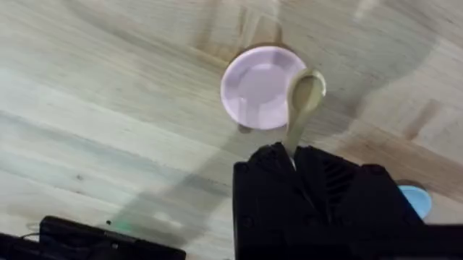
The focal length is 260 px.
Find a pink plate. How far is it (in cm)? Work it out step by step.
Location: (261, 72)
Edge pixels: (245, 126), (273, 46)
Span in the image = √((273 − 245)² + (126 − 46)²) = 85 px
True span ≈ 7.7 cm
Depth = focal length × true span / span in the image = 260 × 7.7 / 85 = 23.6 cm
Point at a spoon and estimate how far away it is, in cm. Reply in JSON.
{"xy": [307, 87], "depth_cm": 19.0}
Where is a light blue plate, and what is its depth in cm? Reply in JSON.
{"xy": [417, 195], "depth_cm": 30.4}
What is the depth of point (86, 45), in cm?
22.5
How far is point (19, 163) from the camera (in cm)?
30.1
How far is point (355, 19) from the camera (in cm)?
20.9
